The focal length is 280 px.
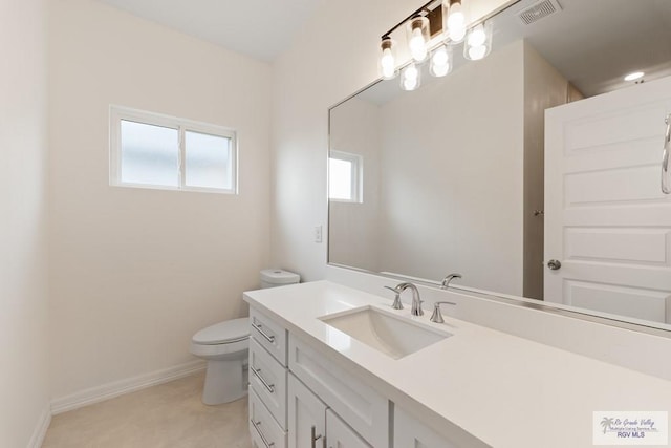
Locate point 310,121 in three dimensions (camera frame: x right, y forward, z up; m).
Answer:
(-0.18, 1.99, 0.74)

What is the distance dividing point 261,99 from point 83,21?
1210 millimetres

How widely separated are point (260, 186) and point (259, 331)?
151cm

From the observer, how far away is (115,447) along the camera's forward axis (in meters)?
1.45

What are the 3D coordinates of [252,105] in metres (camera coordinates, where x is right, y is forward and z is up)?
(-0.74, 2.45, 1.05)

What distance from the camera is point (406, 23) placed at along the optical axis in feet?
4.12

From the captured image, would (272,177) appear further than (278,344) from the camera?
Yes

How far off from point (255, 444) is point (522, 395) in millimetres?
1382

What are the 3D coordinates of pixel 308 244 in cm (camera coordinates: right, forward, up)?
(-20, 203, -15)

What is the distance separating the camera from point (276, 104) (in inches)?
96.9

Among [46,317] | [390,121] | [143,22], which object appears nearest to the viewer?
[390,121]

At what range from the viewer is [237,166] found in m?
2.39

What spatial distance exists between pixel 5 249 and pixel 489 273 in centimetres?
192

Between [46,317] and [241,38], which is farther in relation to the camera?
[241,38]

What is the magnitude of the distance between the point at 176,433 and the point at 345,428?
1.35m

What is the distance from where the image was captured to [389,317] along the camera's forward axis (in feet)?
3.74

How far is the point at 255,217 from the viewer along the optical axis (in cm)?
248

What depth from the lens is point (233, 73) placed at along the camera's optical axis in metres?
2.35

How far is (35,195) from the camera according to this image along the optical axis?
1.46m

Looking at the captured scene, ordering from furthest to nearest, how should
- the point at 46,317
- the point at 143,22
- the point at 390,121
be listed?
the point at 143,22 > the point at 46,317 > the point at 390,121

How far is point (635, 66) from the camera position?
730 mm

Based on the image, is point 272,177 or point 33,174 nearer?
point 33,174

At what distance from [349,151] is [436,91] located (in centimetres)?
60
